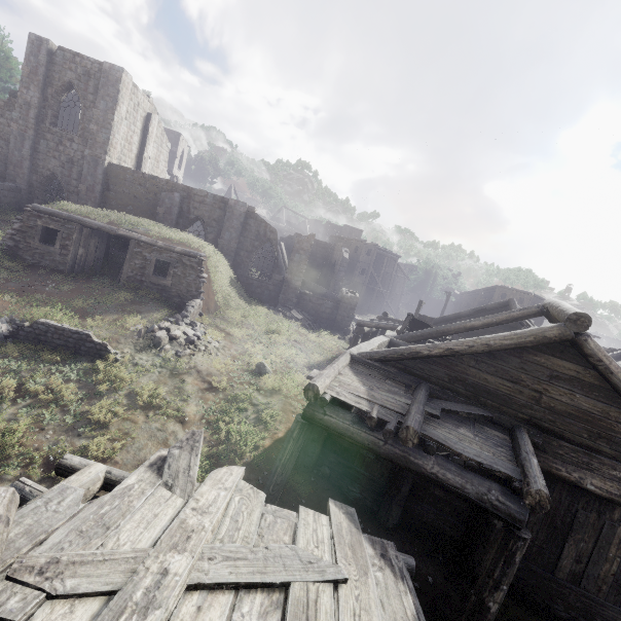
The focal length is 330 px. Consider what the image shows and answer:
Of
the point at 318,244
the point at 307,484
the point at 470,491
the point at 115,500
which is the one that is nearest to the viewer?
the point at 115,500

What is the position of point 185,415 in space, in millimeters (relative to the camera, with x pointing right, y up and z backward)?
(-3932, -3324, -10289)

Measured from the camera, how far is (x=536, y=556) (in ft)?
24.7

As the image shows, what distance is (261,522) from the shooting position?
4.48 metres

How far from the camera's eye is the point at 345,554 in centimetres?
429

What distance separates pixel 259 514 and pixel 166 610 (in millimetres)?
1853

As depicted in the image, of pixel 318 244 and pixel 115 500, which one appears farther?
pixel 318 244

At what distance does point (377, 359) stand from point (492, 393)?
2.86 metres

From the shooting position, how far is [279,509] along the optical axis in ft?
16.1

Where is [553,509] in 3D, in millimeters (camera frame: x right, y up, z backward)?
(5491, -4497, -7468)

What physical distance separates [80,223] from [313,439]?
15.1 m

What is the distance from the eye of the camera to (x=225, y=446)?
9.46 meters

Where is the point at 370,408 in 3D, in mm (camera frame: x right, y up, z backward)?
(1327, -2171, -7260)

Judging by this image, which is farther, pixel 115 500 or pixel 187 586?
pixel 115 500

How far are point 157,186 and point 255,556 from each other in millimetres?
24969

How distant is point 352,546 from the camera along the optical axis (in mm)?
4516

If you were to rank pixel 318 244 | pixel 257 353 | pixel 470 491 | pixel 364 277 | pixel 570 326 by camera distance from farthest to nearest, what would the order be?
pixel 364 277, pixel 318 244, pixel 257 353, pixel 570 326, pixel 470 491

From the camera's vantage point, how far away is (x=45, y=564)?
295 centimetres

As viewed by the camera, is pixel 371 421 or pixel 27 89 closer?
pixel 371 421

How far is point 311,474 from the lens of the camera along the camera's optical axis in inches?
374

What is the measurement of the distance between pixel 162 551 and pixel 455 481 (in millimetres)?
5190

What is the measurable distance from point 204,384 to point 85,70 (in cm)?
2366

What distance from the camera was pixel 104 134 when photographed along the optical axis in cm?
2215
